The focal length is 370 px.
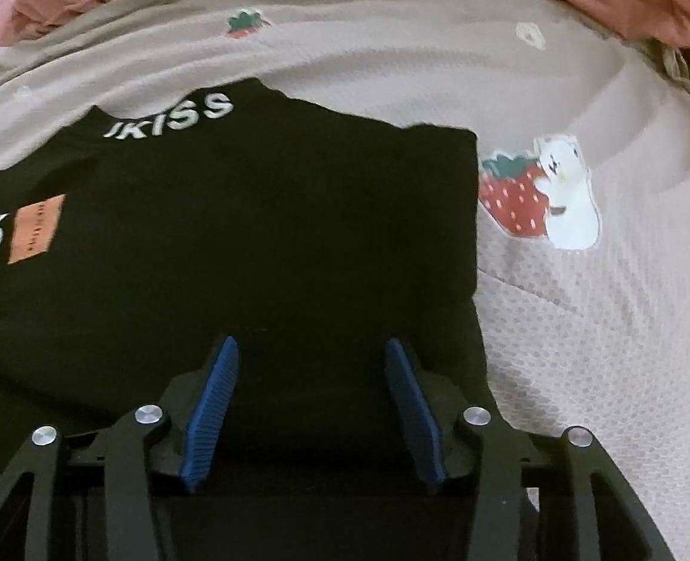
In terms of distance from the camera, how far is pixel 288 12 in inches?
11.57

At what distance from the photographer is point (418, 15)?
0.942 ft

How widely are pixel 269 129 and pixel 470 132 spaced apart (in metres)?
0.116

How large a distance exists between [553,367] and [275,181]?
156 millimetres

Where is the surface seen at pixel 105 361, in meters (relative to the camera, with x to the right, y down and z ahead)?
(-0.096, 0.035, 0.124)

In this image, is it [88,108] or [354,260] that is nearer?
[354,260]

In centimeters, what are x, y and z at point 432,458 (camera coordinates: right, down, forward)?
(1.9, 3.8, 7.1)

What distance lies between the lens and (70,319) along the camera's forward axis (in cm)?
13.3

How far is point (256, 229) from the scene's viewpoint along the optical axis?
16.1 centimetres

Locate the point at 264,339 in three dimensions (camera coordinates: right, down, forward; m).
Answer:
(-0.030, 0.022, 0.133)

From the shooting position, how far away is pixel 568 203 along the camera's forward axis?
17.7cm

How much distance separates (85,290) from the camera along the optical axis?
0.142m

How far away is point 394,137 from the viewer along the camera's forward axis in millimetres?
191

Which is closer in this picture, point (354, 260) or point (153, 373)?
point (153, 373)

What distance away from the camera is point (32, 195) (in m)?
0.180

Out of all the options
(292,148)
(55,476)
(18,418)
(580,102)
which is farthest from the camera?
(580,102)

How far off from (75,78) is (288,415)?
0.405 m

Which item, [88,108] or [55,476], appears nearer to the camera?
[55,476]

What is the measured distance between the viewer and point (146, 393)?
11.9cm

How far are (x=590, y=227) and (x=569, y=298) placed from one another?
0.169ft

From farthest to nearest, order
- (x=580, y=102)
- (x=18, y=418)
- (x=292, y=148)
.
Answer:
1. (x=580, y=102)
2. (x=292, y=148)
3. (x=18, y=418)

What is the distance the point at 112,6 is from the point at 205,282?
45.1cm
